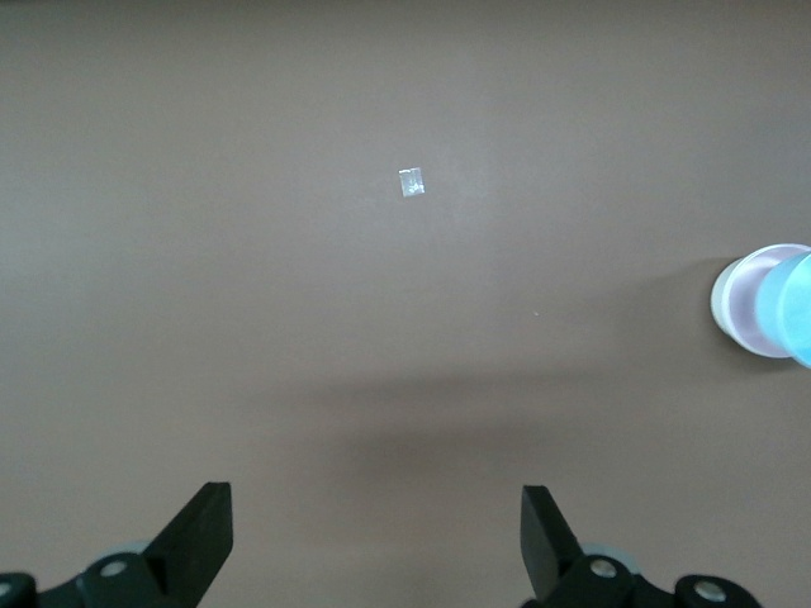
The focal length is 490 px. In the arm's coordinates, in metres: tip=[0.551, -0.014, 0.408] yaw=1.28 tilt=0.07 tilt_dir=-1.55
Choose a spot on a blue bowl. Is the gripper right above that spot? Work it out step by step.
Blue bowl: pixel (783, 294)
Spot straight below the gripper: (424, 323)
Offset right in the picture ≈ 0.321 m
Offset up in the picture ≈ 0.040 m
Picture right, in the arm's axes = (cos(yaw), sin(yaw)) = (cos(1.28), sin(1.28)) = (0.287, 0.958)
Picture up, in the arm's axes = (-sin(yaw), cos(yaw)) = (-0.958, 0.287)
Move = offset right * picture right + offset up * picture up = 0.321 * (0.287, 0.958) + 0.040 * (-0.958, 0.287) = (0.054, 0.319) m
Goal = tip + move = (0.551, -0.014) + (0.054, 0.319) = (0.605, 0.305) m
Distance to move = sqrt(0.054^2 + 0.319^2) = 0.324 m
Lined up (within 0.02 m)? 0.324 >= 0.02, so no
